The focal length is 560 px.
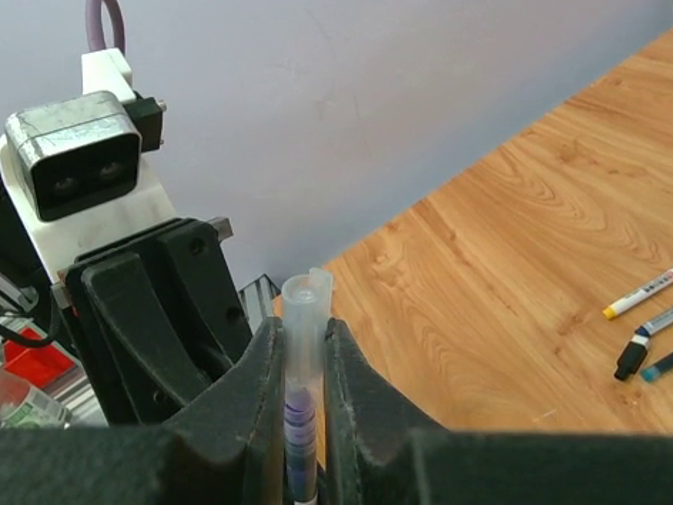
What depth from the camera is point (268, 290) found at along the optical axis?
835 mm

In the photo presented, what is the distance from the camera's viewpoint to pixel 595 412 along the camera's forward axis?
17.70 inches

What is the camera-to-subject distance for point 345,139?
0.790m

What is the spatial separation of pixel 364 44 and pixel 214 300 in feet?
1.954

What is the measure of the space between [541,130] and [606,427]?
44.2 centimetres

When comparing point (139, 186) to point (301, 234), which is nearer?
point (139, 186)

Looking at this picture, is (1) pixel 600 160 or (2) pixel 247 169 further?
(2) pixel 247 169

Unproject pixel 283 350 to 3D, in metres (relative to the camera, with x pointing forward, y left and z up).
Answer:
(0.125, 0.012, -0.022)

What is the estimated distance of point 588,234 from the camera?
58.5 centimetres

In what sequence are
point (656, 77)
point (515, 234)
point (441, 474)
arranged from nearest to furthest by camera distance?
point (441, 474) → point (515, 234) → point (656, 77)

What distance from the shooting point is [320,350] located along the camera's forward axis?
13.3cm

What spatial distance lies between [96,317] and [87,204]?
0.048 m

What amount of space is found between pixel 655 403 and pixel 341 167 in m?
0.506

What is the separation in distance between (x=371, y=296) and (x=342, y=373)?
1.971 feet

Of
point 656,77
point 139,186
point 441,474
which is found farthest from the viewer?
point 656,77

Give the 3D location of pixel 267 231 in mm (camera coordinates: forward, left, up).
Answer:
(831, 104, 31)

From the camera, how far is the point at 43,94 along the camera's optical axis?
663mm

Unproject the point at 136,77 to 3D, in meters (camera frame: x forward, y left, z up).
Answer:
(0.684, 0.252, 0.219)

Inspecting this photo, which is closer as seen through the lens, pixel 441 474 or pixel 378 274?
pixel 441 474

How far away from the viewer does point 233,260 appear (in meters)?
0.840

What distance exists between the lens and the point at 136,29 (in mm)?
656

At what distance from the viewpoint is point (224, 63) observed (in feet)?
2.298

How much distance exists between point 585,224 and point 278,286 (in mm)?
461
